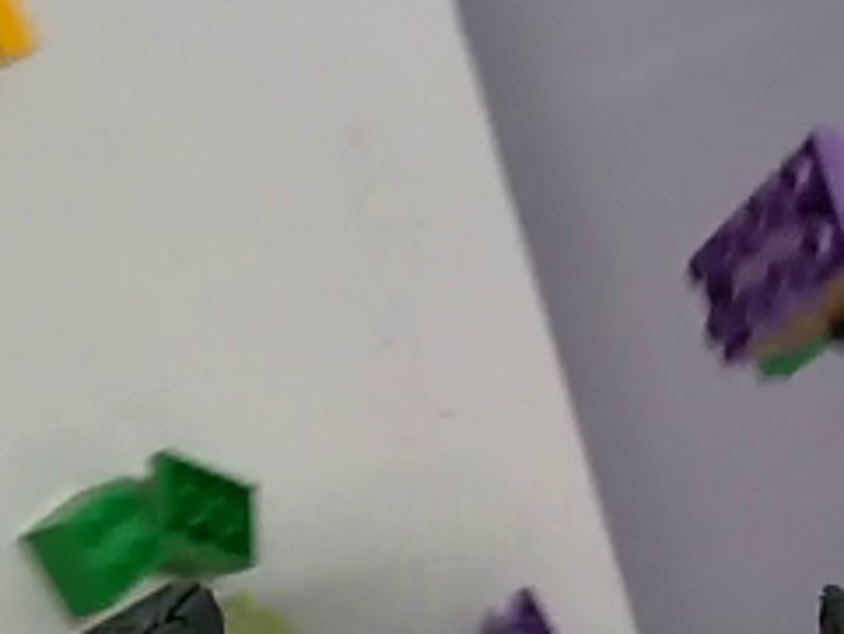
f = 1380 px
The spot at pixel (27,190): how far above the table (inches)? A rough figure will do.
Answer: about 0 in
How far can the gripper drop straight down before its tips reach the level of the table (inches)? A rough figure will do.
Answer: about 10 in
